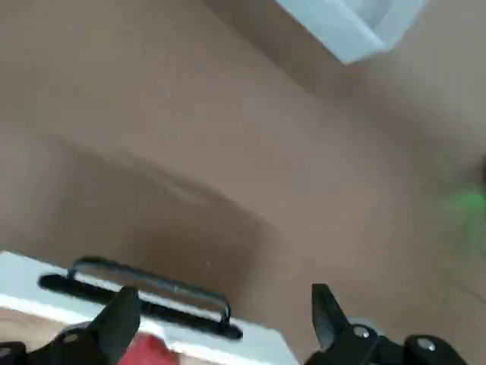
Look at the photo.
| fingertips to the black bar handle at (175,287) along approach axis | 0.160 metres. |
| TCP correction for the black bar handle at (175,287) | Left: 0.068 metres; down: 0.078 metres. |
